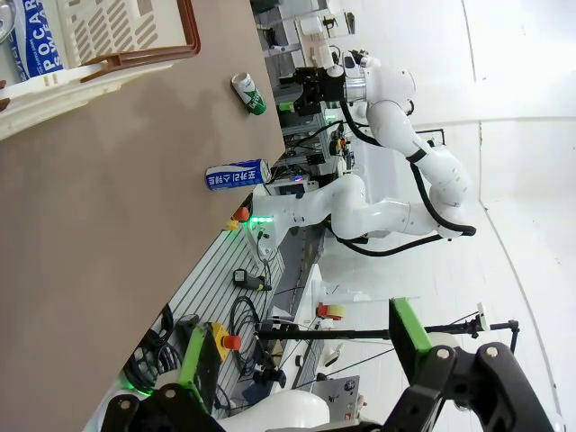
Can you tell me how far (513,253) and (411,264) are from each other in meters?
1.096

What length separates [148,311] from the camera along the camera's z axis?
0.511m

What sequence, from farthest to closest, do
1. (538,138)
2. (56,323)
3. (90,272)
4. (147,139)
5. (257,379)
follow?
1. (538,138)
2. (257,379)
3. (147,139)
4. (90,272)
5. (56,323)

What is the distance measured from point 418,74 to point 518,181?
1.877 m

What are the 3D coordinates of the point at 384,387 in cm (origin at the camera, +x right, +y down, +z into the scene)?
(64.4, 102.5, 179.3)

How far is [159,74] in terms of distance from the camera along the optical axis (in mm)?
566

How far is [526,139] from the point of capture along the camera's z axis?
3079 mm

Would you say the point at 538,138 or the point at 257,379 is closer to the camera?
the point at 257,379

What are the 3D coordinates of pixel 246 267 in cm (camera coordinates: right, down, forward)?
(-12.5, 15.7, 114.0)

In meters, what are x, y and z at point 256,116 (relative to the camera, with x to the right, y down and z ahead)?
(-0.087, -0.376, 1.110)

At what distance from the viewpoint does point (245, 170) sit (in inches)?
25.99

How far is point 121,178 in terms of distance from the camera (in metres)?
0.472

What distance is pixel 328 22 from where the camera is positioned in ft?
8.690

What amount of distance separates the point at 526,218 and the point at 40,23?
4206 mm

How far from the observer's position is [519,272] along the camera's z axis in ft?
8.060

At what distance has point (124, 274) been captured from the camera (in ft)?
1.528

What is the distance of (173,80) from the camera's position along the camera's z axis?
615mm

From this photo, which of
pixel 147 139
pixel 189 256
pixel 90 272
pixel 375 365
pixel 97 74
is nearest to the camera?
pixel 97 74

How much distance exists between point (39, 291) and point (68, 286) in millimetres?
50

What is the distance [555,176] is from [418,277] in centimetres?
253.7

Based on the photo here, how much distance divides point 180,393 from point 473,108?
402.8cm

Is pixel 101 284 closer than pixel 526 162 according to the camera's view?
Yes
